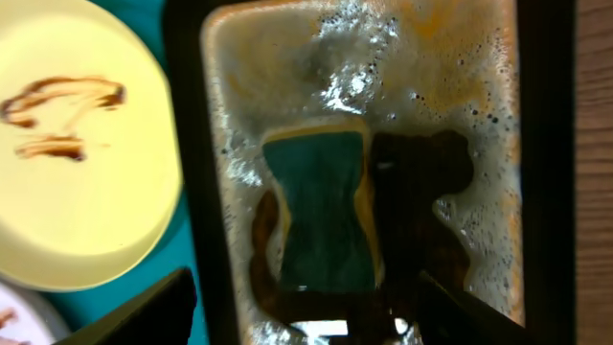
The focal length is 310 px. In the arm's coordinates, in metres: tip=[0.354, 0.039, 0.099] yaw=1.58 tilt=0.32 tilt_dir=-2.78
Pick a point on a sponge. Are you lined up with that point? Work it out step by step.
Sponge: at (321, 216)
Spot straight below the gripper: (319, 218)
Error right in the image ~ 0.001 m
Error up in the image ~ 0.001 m
Image right, in the arm's axes = (cos(yaw), sin(yaw)) = (cos(1.58), sin(1.58)) = (-0.009, 1.000)
Image up, in the arm's axes = (-sin(yaw), cos(yaw)) = (-1.000, -0.009)
Move = error right * image right + error up * image up = 0.001 * (-0.009, 1.000) + 0.001 * (-1.000, -0.009) = (-0.001, 0.001) m
Target = tip + move = (0.354, 0.039) + (-0.001, 0.001) = (0.353, 0.040) m
Length of the move = sqrt((-0.001)**2 + 0.001**2) = 0.001 m
Lined up (within 0.02 m)? 0.001 < 0.02, so yes
